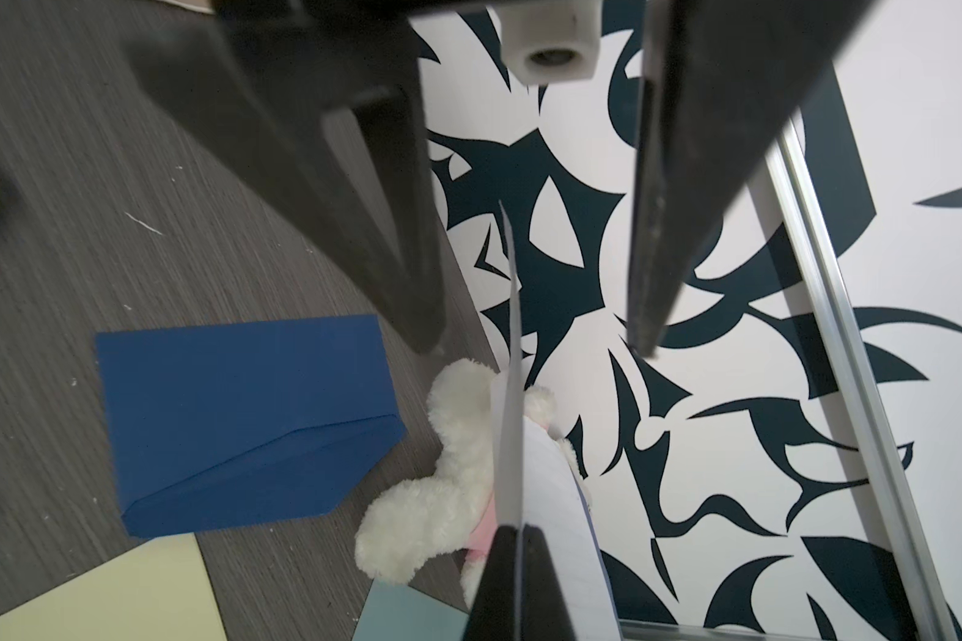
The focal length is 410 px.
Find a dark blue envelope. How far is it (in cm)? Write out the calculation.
Pixel: (253, 414)
Edges: (243, 324), (267, 521)
Size in the image = √((267 − 243)² + (521 − 324)²) = 198 px
Actual size ≈ 14.7 cm
Depth = focal length × actual size / size in the image = 410 × 14.7 / 198 = 30.4 cm
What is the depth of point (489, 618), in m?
0.066
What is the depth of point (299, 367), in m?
0.368
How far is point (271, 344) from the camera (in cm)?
35.4
